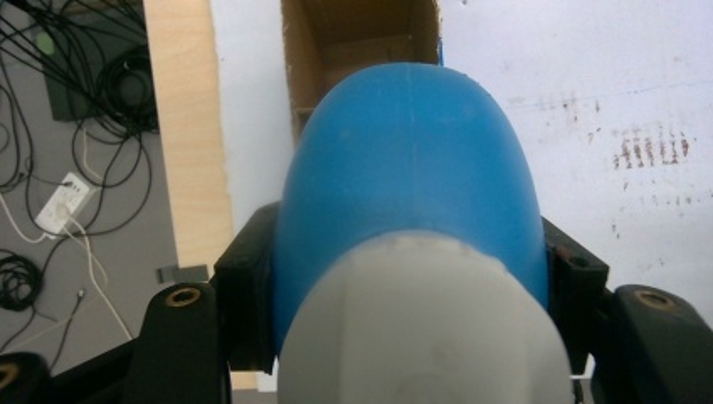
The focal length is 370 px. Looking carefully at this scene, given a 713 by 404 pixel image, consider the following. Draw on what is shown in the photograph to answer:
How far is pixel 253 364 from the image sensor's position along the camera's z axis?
7.6 centimetres

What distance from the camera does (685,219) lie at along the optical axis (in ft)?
1.22

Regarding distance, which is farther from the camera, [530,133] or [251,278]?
[530,133]

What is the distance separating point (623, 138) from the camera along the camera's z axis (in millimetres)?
372

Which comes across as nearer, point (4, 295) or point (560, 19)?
point (560, 19)

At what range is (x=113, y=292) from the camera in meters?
1.21

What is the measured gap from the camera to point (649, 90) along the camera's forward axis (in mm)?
366

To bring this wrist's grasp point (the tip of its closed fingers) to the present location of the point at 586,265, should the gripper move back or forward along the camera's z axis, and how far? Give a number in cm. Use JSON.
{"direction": "back", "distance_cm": 4.0}

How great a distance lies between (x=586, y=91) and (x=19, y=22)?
1556mm

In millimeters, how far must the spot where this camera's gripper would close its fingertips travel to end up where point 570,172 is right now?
343

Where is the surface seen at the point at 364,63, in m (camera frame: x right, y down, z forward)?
(0.008, -0.148, 0.388)

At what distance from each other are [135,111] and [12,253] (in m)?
0.67

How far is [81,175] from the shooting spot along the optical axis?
3.891 feet

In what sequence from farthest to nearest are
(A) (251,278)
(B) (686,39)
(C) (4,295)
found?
1. (C) (4,295)
2. (B) (686,39)
3. (A) (251,278)

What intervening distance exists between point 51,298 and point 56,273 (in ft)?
0.30

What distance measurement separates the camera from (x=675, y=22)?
359 millimetres

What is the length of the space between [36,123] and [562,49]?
1504 mm

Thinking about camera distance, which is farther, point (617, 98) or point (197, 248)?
point (197, 248)

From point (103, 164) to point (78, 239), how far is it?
0.27 m

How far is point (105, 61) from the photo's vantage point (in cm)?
110.9

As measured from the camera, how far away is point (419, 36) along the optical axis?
30.4cm

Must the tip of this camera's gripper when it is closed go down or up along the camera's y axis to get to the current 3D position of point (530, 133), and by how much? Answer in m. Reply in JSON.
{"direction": "up", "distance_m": 0.079}

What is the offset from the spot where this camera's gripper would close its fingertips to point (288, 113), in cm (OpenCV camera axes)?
(-8.7, -10.7, 29.8)

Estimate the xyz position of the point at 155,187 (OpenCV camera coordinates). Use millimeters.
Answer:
(-643, -47, 1161)

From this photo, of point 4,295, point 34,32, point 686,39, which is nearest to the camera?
point 686,39

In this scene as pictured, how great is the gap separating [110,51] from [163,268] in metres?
0.69

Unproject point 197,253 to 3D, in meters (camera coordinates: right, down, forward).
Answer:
(-0.197, 0.063, 0.451)
